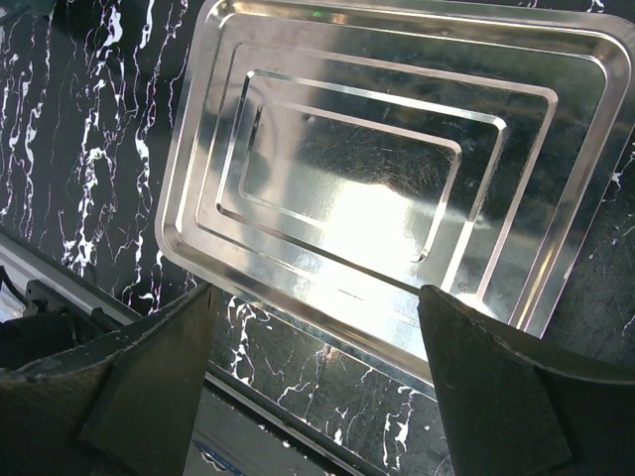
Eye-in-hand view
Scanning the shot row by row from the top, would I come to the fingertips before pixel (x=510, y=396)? Yes.
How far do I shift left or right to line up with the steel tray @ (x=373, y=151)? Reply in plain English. Measured sideways from the fingers, the position of the steel tray @ (x=373, y=151) is 4.2cm to the right.
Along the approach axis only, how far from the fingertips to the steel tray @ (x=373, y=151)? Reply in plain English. The axial distance from the jaws to the steel tray @ (x=373, y=151) is 16.0cm.
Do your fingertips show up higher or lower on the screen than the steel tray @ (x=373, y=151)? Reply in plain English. The fingertips are lower in the frame.
